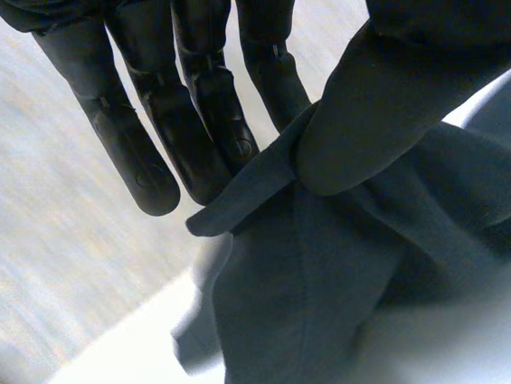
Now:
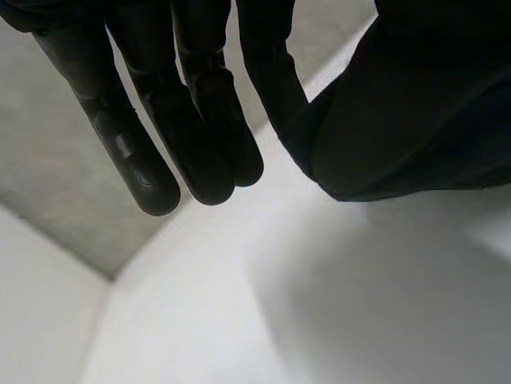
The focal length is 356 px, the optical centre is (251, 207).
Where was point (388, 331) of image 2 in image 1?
out of view
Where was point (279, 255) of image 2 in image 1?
out of view
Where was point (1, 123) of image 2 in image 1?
out of view
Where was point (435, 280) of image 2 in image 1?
out of view
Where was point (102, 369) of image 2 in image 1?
out of view
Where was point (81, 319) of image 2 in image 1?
out of view
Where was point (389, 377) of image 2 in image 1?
out of view
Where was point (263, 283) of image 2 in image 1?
out of view
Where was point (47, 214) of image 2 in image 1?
out of view
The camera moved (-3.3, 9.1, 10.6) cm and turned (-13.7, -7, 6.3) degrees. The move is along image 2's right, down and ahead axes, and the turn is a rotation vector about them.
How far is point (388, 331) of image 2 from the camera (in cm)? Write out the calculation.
Match in image 1: out of view, so can't triangulate
Depth by eye: about 15.9 cm
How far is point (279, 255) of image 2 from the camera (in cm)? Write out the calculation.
Match in image 1: out of view, so can't triangulate
Depth by eye: about 27.2 cm
